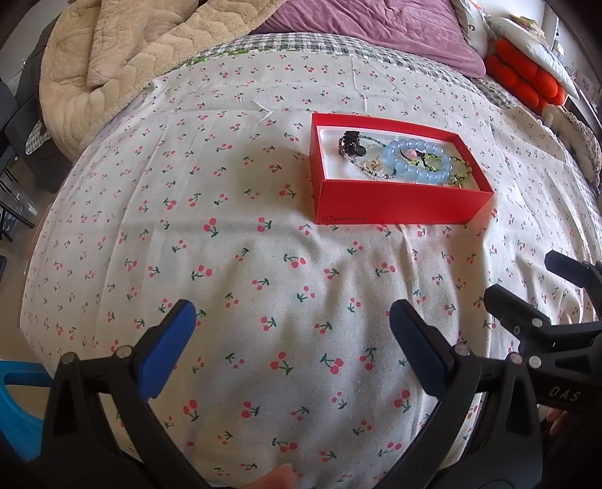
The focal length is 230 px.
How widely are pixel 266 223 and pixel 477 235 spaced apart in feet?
0.72

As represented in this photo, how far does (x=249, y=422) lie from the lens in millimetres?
121

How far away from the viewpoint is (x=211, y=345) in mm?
147

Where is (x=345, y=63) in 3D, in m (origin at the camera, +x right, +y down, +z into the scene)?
(0.102, -0.321, 0.332)

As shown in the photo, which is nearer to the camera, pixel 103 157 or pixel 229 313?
pixel 229 313

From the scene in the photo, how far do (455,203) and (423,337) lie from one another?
15.9cm

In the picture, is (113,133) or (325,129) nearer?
(325,129)

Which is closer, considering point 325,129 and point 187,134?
point 325,129

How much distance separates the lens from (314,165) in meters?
0.20

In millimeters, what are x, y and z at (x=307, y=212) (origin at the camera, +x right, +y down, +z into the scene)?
(14, -22, 205)

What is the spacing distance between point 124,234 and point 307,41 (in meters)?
0.49

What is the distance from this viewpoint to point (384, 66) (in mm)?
332

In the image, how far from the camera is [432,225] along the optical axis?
0.682 feet

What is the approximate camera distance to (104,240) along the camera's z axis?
202 mm

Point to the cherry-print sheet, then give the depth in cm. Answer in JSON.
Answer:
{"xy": [225, 211], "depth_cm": 20.1}

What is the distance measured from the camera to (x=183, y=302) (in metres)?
0.10

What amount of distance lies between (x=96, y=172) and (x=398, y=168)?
410mm

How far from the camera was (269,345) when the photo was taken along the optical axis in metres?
0.15
